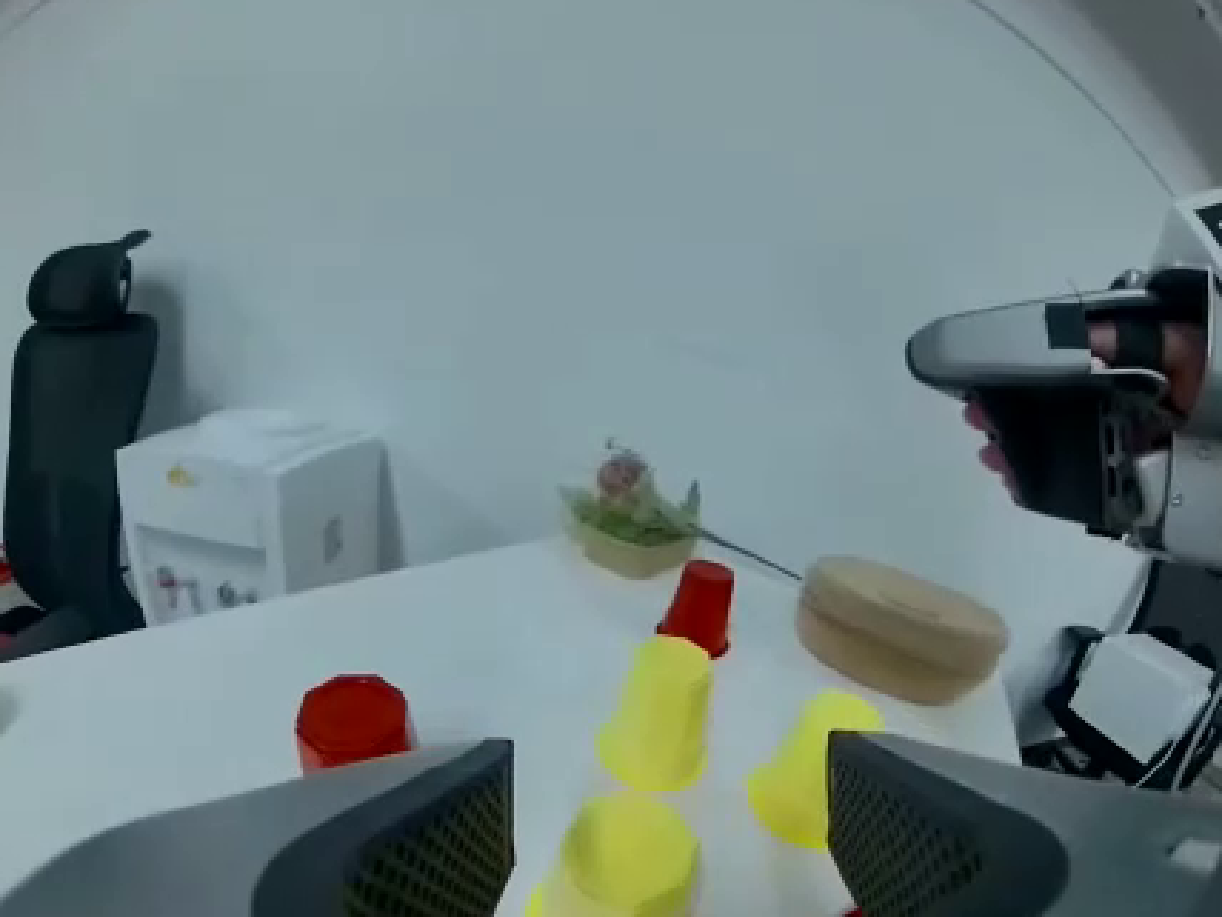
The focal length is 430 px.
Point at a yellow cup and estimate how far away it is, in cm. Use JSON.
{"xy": [789, 804], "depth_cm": 22.1}
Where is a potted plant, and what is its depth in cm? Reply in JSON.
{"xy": [626, 524], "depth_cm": 53.7}
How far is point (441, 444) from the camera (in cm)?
68.1
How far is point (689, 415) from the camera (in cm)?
73.9
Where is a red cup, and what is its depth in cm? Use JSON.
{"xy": [700, 601], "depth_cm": 38.2}
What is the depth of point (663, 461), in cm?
75.7
